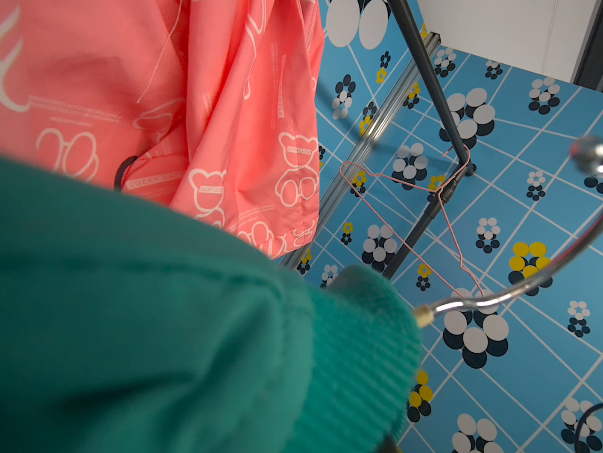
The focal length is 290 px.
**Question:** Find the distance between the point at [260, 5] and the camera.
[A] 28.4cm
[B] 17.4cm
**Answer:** B

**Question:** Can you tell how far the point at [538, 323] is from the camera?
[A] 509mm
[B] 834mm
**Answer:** A

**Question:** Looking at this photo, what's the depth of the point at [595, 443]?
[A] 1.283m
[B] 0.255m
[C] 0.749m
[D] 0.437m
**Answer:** D

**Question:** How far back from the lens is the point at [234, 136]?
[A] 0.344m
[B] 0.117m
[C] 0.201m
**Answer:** C

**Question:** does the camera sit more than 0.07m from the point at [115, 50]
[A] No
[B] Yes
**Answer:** B

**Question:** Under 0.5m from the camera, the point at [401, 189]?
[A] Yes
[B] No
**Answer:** B

